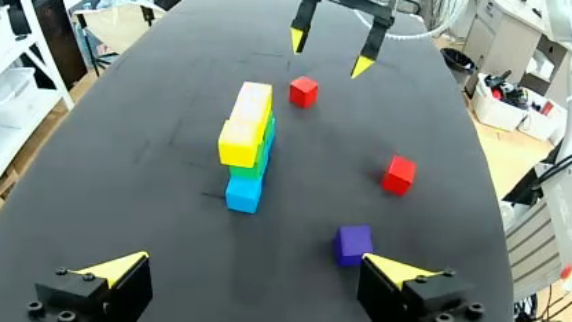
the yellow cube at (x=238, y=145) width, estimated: 3 cm.
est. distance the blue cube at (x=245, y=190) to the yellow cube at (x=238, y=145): 6 cm.
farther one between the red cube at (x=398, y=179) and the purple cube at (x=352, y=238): The red cube.
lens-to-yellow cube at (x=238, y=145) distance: 25 cm.
